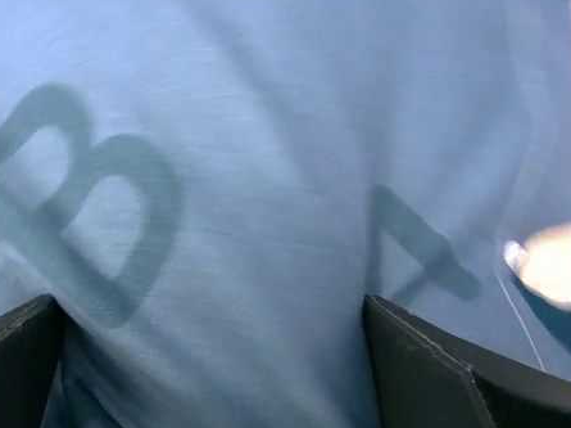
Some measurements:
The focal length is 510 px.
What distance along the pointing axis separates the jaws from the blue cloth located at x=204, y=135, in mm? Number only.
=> 30
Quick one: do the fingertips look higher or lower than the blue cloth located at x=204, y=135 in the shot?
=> Lower.
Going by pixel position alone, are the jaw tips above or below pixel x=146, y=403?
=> Above.
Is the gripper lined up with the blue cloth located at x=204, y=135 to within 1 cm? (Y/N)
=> N.
